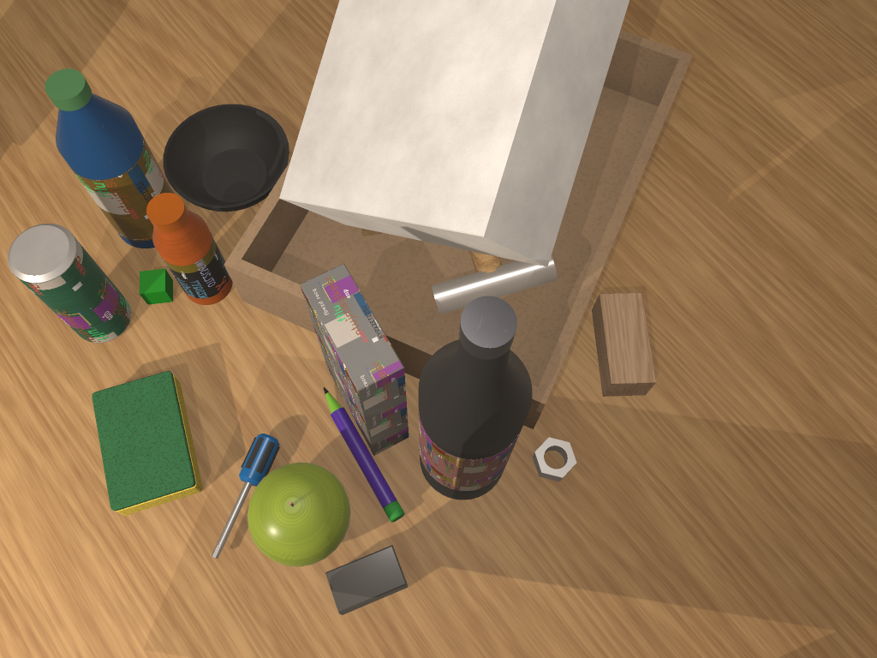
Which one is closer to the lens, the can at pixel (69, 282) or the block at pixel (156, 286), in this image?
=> the can
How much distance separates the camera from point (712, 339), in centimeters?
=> 73 centimetres
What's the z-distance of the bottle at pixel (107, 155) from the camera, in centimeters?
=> 63 centimetres
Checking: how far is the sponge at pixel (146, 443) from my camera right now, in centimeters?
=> 66 centimetres
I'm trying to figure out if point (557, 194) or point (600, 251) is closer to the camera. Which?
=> point (557, 194)
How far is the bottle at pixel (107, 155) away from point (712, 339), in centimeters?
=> 56 centimetres
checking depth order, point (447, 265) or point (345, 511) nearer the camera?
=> point (345, 511)
